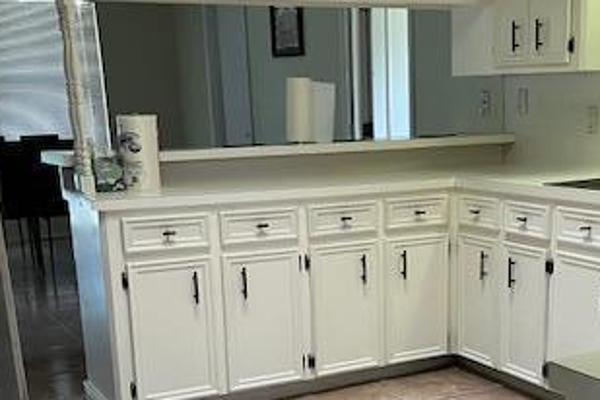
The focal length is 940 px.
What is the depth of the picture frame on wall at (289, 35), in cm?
432.4
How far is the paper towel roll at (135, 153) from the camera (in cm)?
378.5
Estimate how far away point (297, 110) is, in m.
4.309
